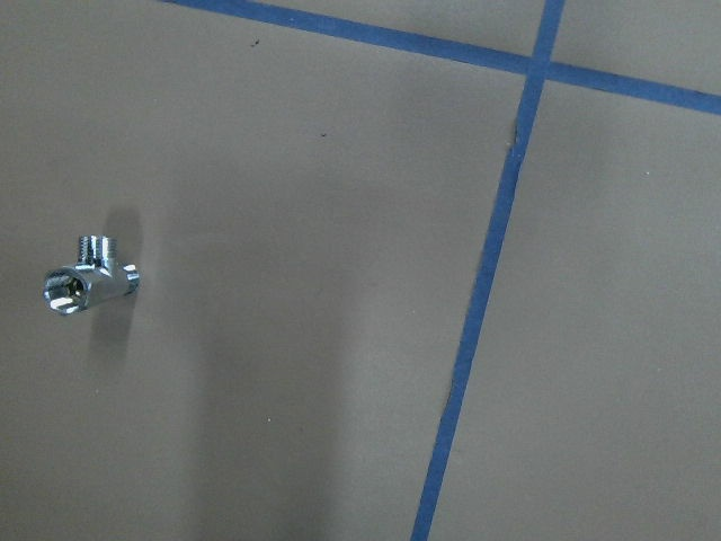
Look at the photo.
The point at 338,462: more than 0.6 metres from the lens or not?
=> no
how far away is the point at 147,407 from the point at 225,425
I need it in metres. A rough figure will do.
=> 0.05 metres
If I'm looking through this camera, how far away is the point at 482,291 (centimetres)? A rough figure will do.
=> 30 centimetres
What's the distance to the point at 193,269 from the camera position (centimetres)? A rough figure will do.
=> 31 centimetres
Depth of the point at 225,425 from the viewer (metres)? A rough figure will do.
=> 0.32 metres
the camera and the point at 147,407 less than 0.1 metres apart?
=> no
